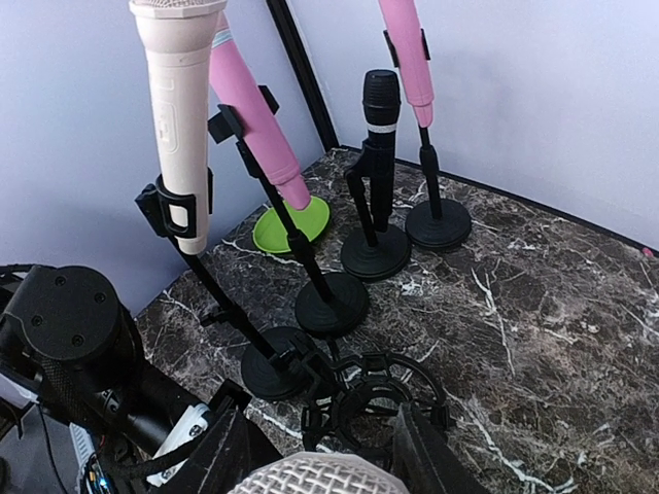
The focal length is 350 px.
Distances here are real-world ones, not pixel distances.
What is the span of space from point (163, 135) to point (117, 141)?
0.465m

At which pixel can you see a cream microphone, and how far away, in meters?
(180, 124), 0.183 meters

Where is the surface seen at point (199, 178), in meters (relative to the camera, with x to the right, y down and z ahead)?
(-0.081, -0.047, 0.225)

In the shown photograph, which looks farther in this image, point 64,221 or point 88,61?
point 64,221

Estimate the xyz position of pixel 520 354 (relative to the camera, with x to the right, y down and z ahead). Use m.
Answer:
(0.241, 0.128, 0.365)

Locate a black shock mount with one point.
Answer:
(381, 395)

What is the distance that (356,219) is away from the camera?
624mm

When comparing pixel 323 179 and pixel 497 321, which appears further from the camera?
pixel 323 179

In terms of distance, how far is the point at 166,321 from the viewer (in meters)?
0.597

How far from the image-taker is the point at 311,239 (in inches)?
23.69

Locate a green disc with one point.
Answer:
(311, 218)

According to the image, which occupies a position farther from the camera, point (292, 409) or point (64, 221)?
point (64, 221)

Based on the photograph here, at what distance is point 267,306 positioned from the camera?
0.550 meters

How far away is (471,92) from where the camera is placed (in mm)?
488

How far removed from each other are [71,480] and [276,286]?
1.666 feet

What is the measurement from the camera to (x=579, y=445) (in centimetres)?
26.6

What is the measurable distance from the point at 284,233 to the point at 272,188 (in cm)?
29.3

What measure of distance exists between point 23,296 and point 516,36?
57.2 centimetres

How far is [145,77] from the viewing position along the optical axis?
0.535 m

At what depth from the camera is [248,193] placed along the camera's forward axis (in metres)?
0.749
